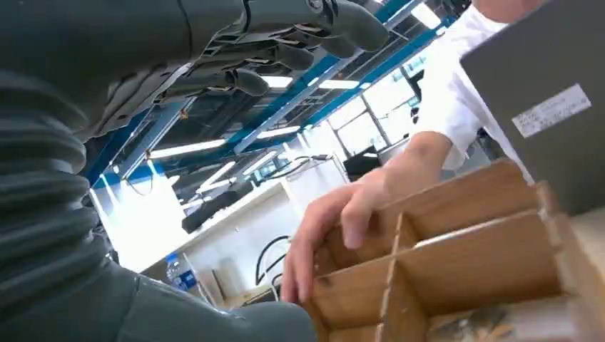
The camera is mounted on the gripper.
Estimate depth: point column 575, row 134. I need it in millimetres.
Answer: 340 mm
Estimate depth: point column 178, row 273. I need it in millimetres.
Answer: 855 mm
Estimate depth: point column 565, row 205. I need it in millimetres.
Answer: 377 mm
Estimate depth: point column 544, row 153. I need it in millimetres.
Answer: 360 mm
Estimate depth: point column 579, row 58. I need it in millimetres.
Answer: 308 mm
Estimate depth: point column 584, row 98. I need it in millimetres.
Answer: 323 mm
